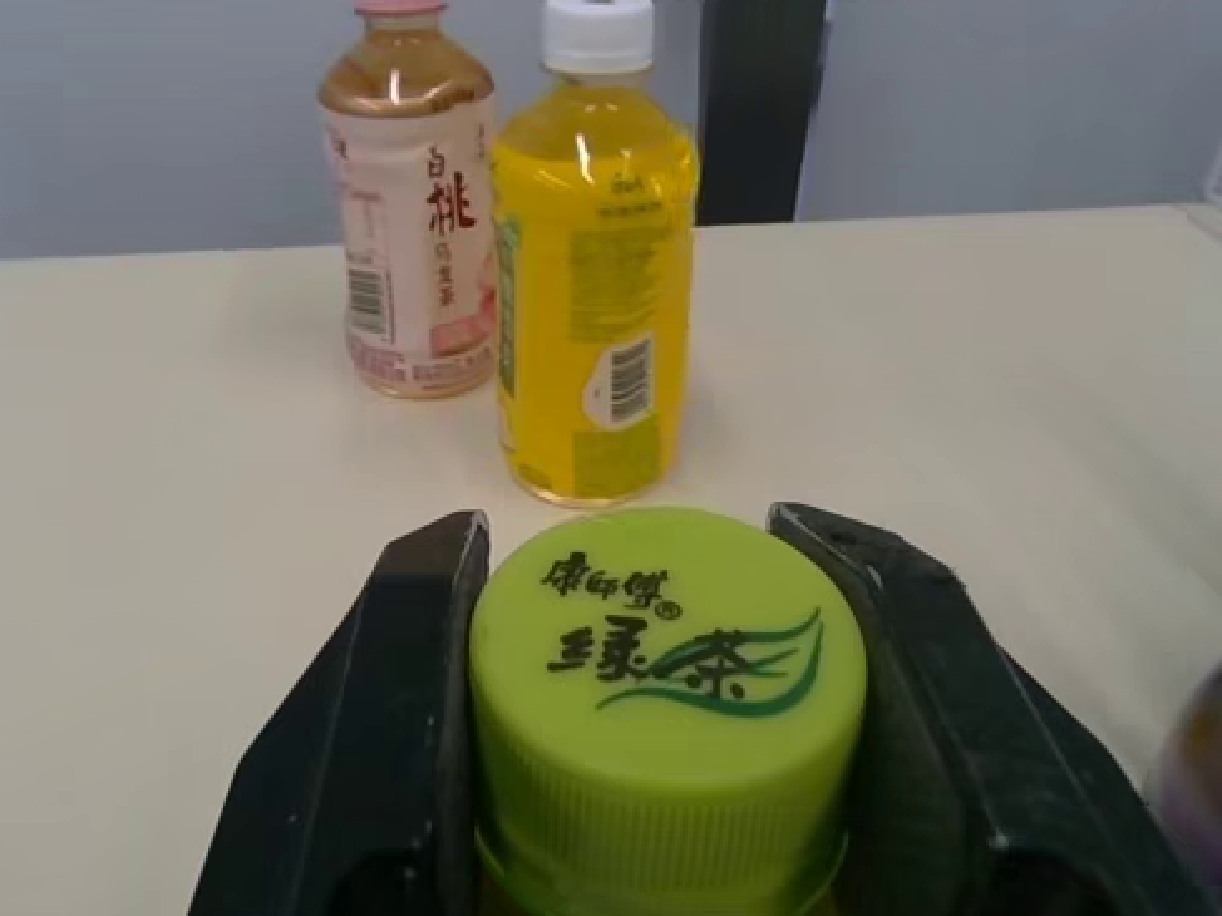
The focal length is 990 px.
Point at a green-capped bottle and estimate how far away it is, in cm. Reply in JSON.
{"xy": [671, 668], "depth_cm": 7.1}
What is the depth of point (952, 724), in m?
0.063
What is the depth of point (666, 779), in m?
0.063
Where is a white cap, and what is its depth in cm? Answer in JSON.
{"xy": [598, 31], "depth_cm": 25.9}
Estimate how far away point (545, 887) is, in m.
0.070
